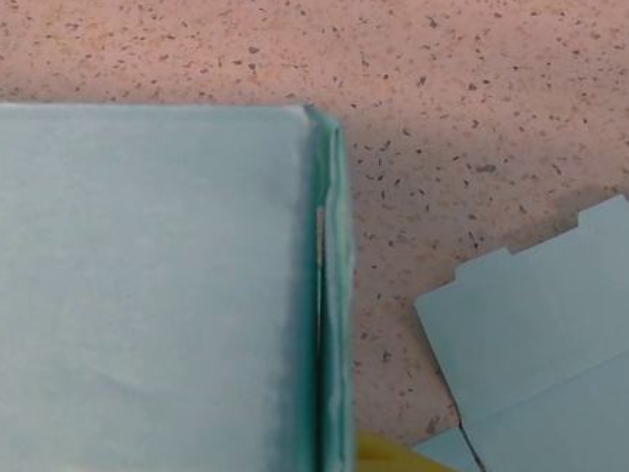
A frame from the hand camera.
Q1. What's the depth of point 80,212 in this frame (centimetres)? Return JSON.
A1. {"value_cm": 6.8}

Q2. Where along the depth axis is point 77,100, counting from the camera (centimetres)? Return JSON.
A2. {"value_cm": 23.1}

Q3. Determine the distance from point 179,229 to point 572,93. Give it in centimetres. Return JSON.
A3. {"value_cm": 20.7}

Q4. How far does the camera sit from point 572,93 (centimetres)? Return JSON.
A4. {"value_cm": 22.6}

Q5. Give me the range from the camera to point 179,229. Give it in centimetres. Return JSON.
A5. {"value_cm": 6.6}

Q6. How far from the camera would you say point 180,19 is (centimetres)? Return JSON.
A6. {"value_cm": 24.9}

